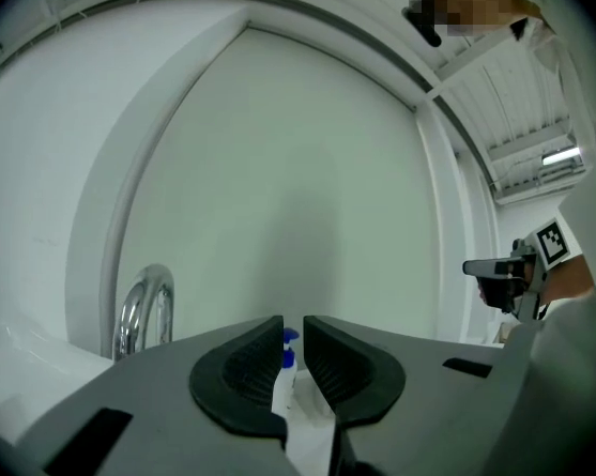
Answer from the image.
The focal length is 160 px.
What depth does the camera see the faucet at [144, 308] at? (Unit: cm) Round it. It's 8 centimeters away.
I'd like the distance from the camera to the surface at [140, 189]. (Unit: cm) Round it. It's roughly 31 centimeters from the lens.
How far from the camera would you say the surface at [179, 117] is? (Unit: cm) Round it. 37 centimeters, roughly.
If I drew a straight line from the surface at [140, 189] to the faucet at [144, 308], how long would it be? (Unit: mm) approx 426 millimeters
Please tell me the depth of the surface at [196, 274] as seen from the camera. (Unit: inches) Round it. 14 inches.
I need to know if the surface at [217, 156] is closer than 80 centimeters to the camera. Yes.
